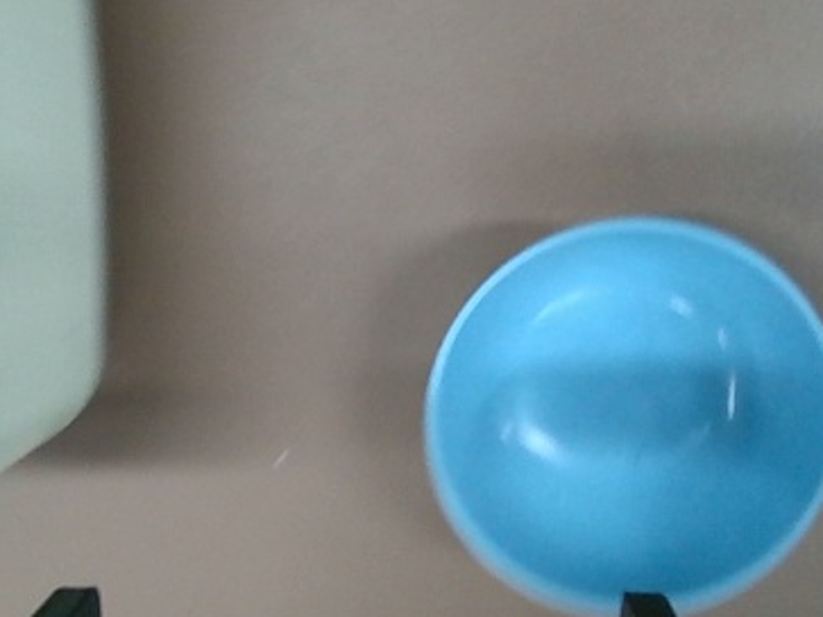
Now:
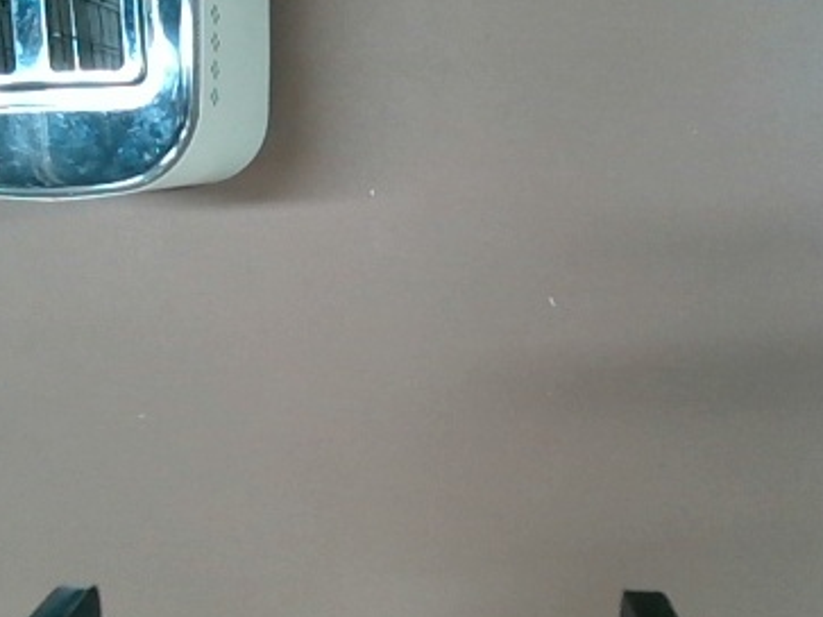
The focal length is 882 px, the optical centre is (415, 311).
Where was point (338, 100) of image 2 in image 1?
[228, 310]
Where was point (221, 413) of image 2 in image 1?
out of view
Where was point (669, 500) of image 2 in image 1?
out of view
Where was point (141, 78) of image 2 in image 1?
out of view
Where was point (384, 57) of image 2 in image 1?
[303, 243]
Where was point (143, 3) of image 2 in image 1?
out of view
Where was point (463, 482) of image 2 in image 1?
out of view
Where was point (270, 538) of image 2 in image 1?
out of view
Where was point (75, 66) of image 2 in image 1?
out of view
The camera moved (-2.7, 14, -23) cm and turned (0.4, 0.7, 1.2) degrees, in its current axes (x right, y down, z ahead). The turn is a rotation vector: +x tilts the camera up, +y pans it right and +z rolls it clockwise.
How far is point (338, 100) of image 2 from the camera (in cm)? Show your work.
In image 1: (228, 310)
Lens distortion: small
With the camera's turn undone = (228, 310) rotated by (-0.4, -0.7, -1.2) degrees = (217, 320)
Parallax in y = 320 - 100 = 220 px
Pixels from centre = 320 - 311 = 9 px
Depth = (focal length * move down - pixels from centre * move ahead) / parallax = (882 * 14 - 9 * (-23)) / 220 = (12348 - (-207)) / 220 = 12555 / 220 = 57.1 cm
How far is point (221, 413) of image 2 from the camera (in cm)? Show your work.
In image 1: out of view, so can't triangulate
Depth: about 61.0 cm
